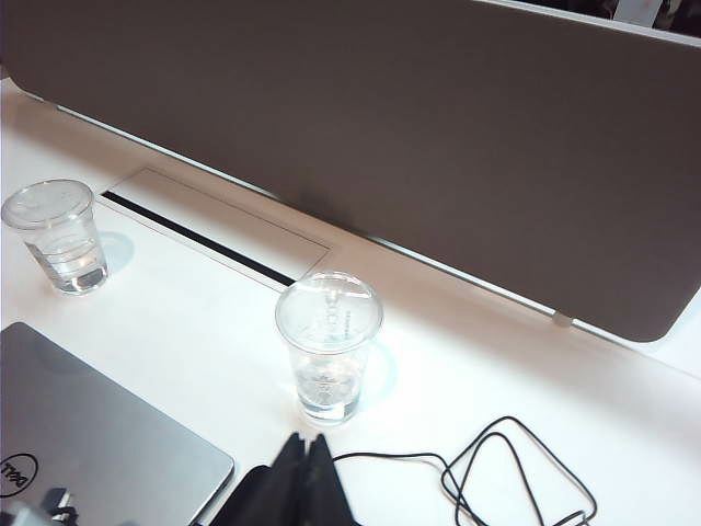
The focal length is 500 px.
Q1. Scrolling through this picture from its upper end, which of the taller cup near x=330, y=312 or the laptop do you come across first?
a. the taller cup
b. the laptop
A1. a.

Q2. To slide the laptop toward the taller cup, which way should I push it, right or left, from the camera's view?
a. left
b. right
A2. b.

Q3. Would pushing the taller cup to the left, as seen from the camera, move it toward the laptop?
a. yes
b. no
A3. a.

